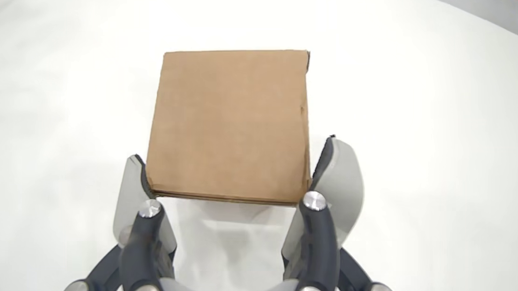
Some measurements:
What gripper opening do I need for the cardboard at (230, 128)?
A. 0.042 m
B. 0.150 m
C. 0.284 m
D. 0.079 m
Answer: D.
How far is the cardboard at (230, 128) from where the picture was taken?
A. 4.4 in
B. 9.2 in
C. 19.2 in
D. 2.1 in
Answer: A.
